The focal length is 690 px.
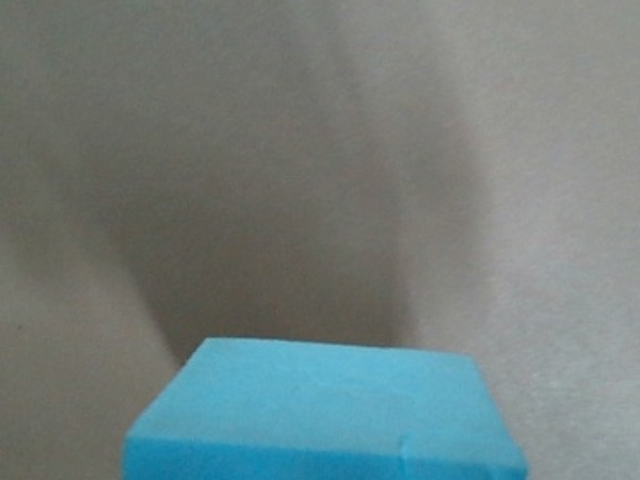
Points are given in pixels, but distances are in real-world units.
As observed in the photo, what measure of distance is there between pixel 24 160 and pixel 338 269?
95 millimetres

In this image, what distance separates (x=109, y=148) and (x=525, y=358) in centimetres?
13.5

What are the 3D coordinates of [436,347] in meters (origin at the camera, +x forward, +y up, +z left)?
(0.204, -0.032, -0.035)

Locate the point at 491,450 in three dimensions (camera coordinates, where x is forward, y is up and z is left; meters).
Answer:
(0.106, -0.033, -0.027)

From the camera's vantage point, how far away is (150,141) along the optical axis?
198 millimetres

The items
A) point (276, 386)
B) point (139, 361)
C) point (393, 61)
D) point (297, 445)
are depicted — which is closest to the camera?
point (297, 445)

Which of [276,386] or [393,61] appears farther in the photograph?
[393,61]

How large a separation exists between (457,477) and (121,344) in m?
0.137

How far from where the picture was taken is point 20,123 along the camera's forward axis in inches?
7.91

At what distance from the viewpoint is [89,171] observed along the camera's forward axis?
0.202m

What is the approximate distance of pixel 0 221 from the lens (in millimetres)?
209

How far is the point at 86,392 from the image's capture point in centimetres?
21.9

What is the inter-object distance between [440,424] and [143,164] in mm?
122

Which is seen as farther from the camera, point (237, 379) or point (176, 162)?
point (176, 162)

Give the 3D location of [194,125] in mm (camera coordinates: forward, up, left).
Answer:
(196, 32, 35)

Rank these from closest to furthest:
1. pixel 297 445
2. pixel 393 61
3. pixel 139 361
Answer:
pixel 297 445 → pixel 393 61 → pixel 139 361

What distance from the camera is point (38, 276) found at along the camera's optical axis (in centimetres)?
21.1

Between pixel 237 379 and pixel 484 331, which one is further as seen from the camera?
pixel 484 331

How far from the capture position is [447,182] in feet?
0.631

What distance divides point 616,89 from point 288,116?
0.090 metres

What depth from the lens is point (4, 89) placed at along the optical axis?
0.199 m

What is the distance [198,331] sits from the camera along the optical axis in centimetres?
21.0

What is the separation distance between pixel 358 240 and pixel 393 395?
7.8 centimetres
